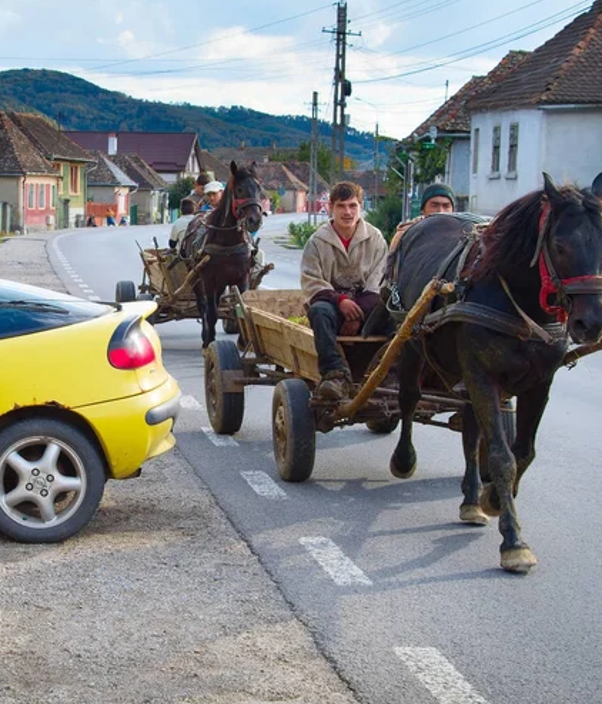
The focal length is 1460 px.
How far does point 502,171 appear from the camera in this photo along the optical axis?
42395 mm

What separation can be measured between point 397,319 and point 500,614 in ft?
9.40

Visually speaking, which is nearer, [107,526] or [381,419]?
[107,526]

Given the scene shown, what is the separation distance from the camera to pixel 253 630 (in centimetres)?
575

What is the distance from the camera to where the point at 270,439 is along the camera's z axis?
10785mm

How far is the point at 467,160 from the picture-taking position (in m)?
52.7

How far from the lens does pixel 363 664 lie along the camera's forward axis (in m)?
5.35

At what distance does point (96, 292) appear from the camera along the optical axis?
86.7ft

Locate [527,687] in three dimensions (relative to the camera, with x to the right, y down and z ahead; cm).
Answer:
(79, 118, 511)

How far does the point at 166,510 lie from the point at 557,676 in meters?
3.30

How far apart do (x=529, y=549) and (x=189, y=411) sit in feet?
18.2

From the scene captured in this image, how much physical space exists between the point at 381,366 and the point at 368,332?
3.91ft

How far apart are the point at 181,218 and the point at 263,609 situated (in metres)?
12.6

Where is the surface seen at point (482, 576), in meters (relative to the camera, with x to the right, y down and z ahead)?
(0.83, 1.03, 6.68)

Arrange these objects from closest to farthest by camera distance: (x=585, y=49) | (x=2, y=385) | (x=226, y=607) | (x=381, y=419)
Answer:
1. (x=226, y=607)
2. (x=2, y=385)
3. (x=381, y=419)
4. (x=585, y=49)

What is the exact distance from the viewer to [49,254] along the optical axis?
46351 mm

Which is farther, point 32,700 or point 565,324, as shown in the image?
point 565,324

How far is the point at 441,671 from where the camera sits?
5272mm

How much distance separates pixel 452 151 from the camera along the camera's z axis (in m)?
53.5

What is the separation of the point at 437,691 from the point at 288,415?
151 inches

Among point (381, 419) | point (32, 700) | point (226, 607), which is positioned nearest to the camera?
point (32, 700)

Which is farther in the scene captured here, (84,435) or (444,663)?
(84,435)

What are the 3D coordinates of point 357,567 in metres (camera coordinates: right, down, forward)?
(0.26, 1.01, 6.79)
